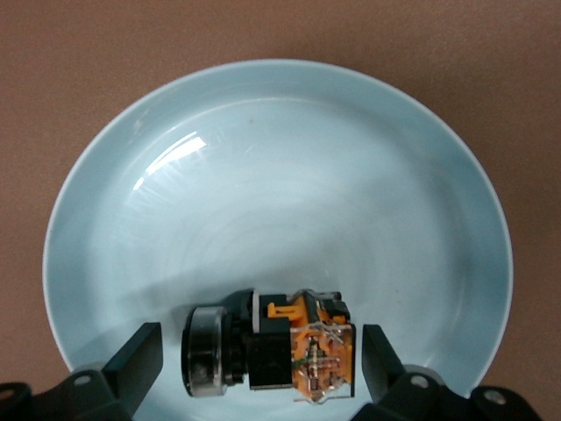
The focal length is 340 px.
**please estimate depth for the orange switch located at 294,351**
12.9 centimeters

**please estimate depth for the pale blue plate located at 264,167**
13.7 centimeters

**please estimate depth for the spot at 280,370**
12.9 centimeters

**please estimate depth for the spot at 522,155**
14.1 centimeters

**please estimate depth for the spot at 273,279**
15.1 centimeters

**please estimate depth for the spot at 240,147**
13.5 centimeters

